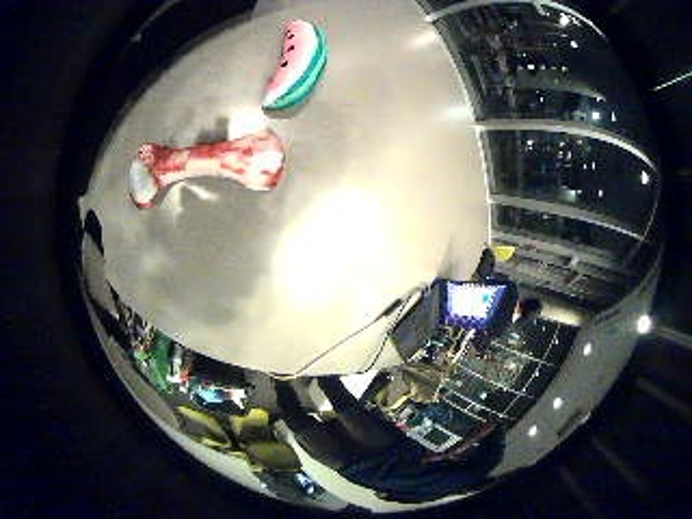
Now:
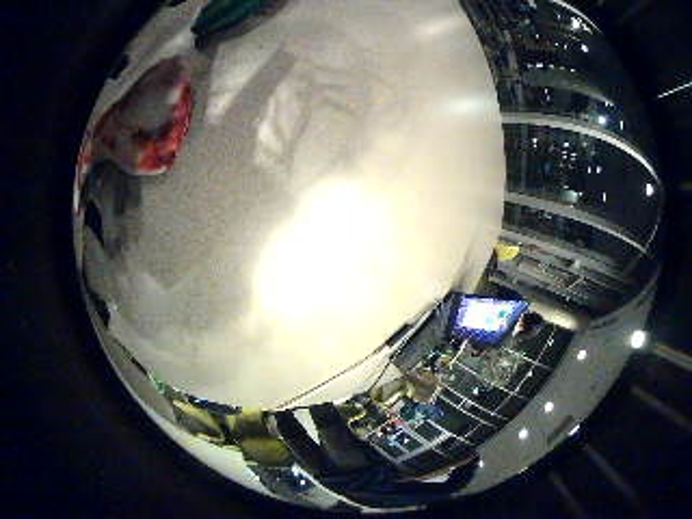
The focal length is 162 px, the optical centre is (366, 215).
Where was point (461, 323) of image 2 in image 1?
[451, 310]
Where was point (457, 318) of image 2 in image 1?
[447, 306]
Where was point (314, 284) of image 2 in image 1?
[336, 253]
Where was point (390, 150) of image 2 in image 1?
[377, 176]
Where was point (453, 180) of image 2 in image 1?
[425, 190]
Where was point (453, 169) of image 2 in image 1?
[425, 182]
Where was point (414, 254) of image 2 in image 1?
[398, 241]
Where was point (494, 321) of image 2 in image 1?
[480, 305]
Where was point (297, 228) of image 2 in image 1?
[329, 220]
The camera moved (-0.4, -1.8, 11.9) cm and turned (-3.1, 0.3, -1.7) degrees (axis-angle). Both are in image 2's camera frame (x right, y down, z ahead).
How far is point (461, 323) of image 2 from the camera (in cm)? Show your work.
Match in image 1: (451, 310)
Lens distortion: too large to triangulate
Estimated depth ≈ 45.5 cm
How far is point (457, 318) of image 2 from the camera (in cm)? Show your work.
Match in image 1: (447, 306)
Lens distortion: too large to triangulate
Estimated depth ≈ 45.4 cm
